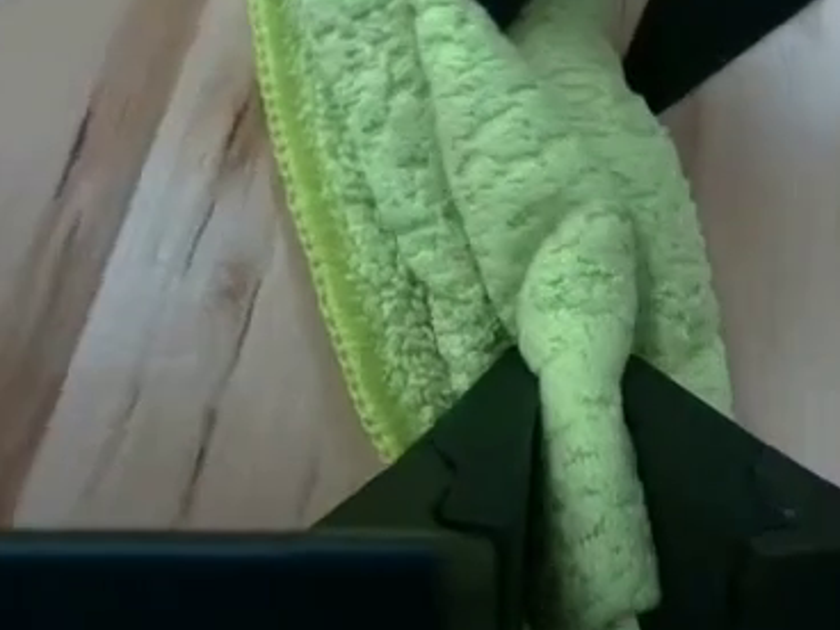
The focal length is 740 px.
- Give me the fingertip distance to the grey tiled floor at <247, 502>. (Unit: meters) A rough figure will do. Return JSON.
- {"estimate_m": null}
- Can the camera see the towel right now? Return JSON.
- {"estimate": true}
